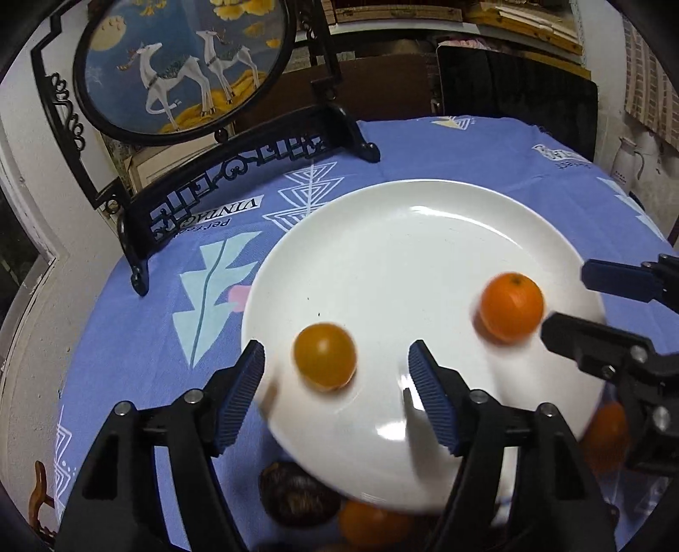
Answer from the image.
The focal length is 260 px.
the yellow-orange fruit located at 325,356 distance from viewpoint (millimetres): 125
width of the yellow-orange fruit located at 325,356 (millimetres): 33
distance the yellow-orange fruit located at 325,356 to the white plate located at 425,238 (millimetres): 142
